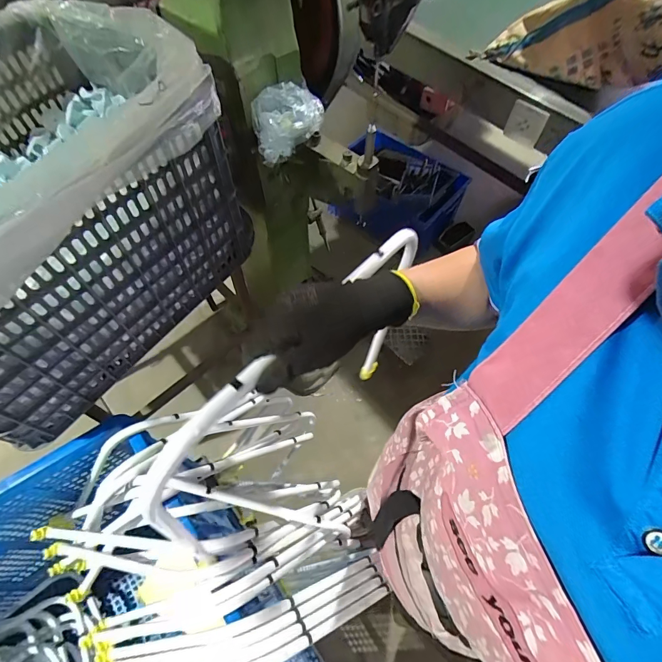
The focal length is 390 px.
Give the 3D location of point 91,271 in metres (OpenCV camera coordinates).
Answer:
(-0.362, -0.089, 0.581)

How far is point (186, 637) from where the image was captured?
0.619 m

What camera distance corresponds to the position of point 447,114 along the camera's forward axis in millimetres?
2423

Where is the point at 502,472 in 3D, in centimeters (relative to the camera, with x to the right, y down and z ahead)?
(8.7, 7.2, 19.6)

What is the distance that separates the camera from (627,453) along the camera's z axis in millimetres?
167

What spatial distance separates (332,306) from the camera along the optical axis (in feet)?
1.059

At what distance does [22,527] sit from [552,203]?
3.616 ft

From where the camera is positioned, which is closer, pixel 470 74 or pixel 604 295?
pixel 604 295

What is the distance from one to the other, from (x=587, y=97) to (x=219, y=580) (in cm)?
129.2

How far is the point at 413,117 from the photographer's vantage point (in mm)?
2202

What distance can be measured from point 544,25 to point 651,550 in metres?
1.174

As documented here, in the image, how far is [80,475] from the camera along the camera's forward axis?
2.602 feet

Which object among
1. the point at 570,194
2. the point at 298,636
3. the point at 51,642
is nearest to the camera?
the point at 570,194

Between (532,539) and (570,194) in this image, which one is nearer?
(532,539)

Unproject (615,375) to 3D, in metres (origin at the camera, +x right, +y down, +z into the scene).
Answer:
(0.127, 0.020, 0.172)

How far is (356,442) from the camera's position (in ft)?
4.596

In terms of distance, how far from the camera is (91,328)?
64.6cm

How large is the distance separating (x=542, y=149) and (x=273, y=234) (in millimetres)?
768

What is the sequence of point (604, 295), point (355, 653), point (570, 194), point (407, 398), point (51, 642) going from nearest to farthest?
point (604, 295) → point (570, 194) → point (51, 642) → point (355, 653) → point (407, 398)

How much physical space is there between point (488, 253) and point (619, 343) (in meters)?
0.151

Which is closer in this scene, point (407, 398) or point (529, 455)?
point (529, 455)

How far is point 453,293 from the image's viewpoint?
36.7 cm

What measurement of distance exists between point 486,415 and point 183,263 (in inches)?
27.19
